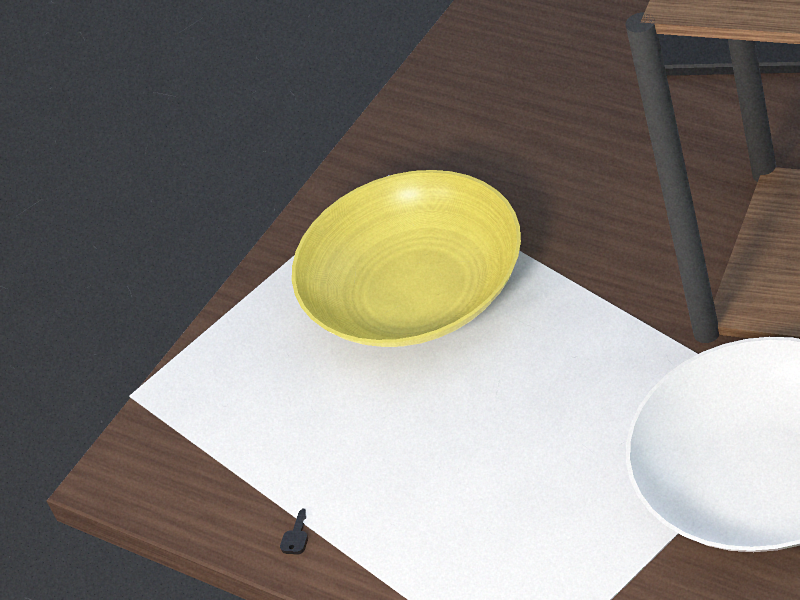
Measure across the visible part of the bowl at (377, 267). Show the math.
Real span ≈ 17.9 cm
Opposite edges: (294, 292), (519, 225)
Span in pixels = √((519 - 294)² + (292 - 225)²) = 235 px
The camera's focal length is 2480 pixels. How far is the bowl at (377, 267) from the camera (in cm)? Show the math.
Distance = focal length × real span / span in pixels = 2480 × 17.9 / 235 = 188.9 cm
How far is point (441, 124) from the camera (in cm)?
203.5
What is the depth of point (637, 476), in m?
1.694
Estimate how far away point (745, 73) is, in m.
1.823
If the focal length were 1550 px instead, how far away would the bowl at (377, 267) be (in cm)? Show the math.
Distance = focal length × real span / span in pixels = 1550 × 17.9 / 235 = 118.1 cm
